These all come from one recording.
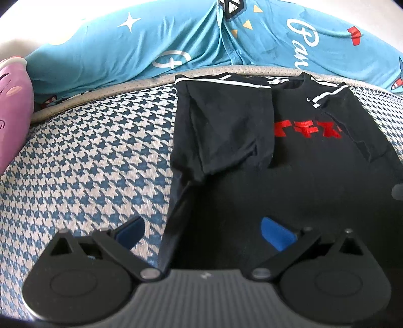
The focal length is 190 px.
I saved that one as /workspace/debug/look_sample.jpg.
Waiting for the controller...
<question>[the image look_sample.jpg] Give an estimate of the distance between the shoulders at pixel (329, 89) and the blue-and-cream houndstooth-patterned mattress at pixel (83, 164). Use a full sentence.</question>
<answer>The distance from the shoulders at pixel (329, 89) to the blue-and-cream houndstooth-patterned mattress at pixel (83, 164) is 447 mm.</answer>
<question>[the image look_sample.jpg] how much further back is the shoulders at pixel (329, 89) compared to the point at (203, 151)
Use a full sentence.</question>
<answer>From the viewpoint, the shoulders at pixel (329, 89) are farther than the point at (203, 151) by approximately 74 mm.</answer>
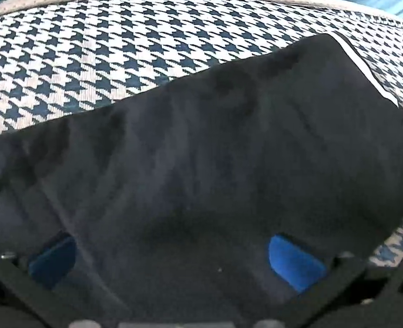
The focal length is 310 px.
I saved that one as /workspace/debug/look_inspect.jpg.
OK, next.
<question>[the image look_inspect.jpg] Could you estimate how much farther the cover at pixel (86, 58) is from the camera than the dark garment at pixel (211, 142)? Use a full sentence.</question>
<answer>The distance from the camera to the cover at pixel (86, 58) exceeds that to the dark garment at pixel (211, 142) by 52 mm.</answer>
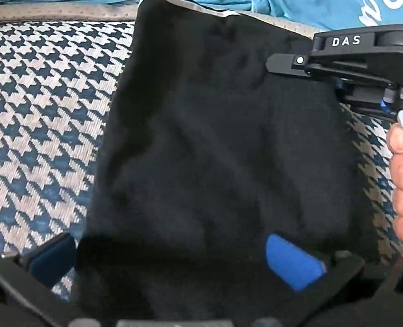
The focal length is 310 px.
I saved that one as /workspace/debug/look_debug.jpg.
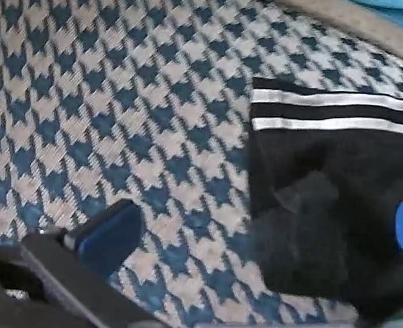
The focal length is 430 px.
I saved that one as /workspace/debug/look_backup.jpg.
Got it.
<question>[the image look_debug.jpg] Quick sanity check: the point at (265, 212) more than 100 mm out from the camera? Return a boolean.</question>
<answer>True</answer>
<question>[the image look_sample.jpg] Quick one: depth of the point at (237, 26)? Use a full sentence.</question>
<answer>The depth at the point at (237, 26) is 279 mm.</answer>
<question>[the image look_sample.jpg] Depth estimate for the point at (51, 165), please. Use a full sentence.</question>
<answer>Relative to the camera, the point at (51, 165) sits at a depth of 229 mm.</answer>
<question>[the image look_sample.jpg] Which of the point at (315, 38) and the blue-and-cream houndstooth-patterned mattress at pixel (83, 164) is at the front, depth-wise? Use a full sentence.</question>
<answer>Measured from the camera, the closer of the point at (315, 38) and the blue-and-cream houndstooth-patterned mattress at pixel (83, 164) is the blue-and-cream houndstooth-patterned mattress at pixel (83, 164).</answer>
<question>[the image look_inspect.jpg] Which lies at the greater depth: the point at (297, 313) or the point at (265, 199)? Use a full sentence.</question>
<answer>Of the point at (297, 313) and the point at (265, 199), the one farther from the camera is the point at (265, 199).</answer>
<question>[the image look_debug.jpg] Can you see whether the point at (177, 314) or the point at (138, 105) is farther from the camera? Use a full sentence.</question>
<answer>Seen from the camera, of the point at (177, 314) and the point at (138, 105) the further one is the point at (138, 105).</answer>
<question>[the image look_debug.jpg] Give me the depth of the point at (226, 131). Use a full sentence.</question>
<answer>The point at (226, 131) has a depth from the camera of 200 mm.</answer>
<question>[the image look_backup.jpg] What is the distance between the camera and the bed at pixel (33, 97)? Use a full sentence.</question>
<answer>The distance from the camera to the bed at pixel (33, 97) comes out to 242 mm.</answer>
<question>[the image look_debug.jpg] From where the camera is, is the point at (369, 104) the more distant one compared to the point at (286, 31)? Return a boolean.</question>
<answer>False</answer>
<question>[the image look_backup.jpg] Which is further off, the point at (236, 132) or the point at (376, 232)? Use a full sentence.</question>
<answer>Of the point at (236, 132) and the point at (376, 232), the more distant from the viewpoint is the point at (236, 132).</answer>
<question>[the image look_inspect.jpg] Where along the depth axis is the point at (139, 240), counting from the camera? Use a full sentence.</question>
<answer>The point at (139, 240) has a depth from the camera of 176 mm.</answer>
